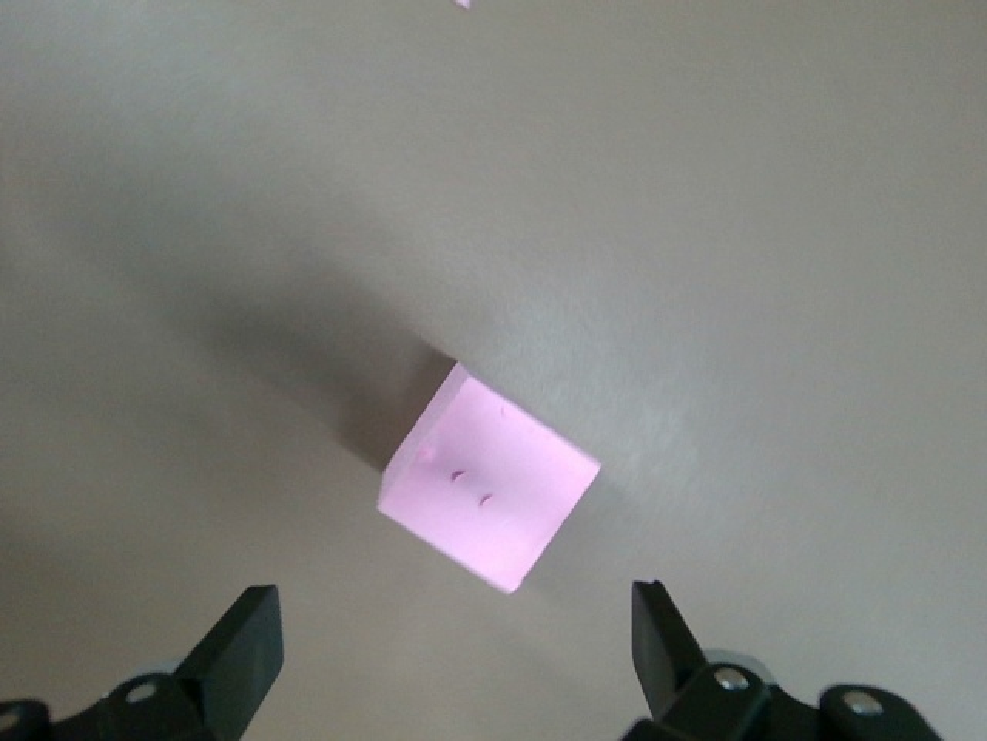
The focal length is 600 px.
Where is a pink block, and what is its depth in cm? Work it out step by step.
Pixel: (485, 482)
Edges: (437, 547), (529, 415)
Size in the image = sqrt((529 - 437)^2 + (547 - 415)^2) = 161 px
Physical size ≈ 5.9 cm
Distance from the camera = focal length * physical size / size in the image = 600 * 5.9 / 161 = 22.0 cm
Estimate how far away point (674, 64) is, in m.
0.268
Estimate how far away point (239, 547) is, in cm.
26.9
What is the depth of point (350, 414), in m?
0.269
